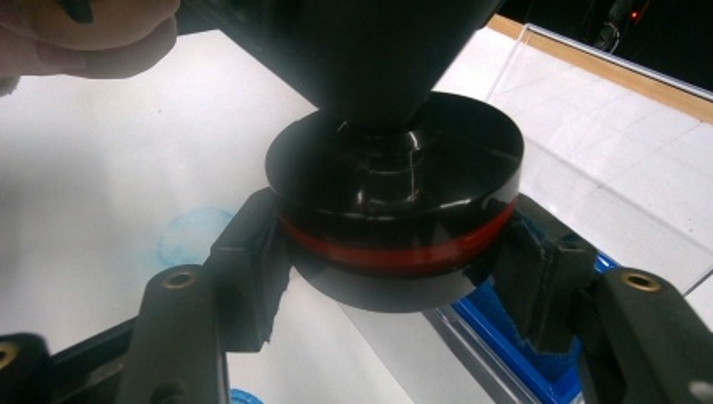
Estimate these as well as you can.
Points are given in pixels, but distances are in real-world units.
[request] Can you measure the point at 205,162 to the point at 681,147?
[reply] The vector from the point at 205,162 to the point at 681,147 has a length of 35.4 cm.
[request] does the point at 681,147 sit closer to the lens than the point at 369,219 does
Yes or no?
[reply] No.
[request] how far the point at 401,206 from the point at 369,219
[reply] The vector from the point at 401,206 to the point at 369,219 has a length of 0.7 cm.
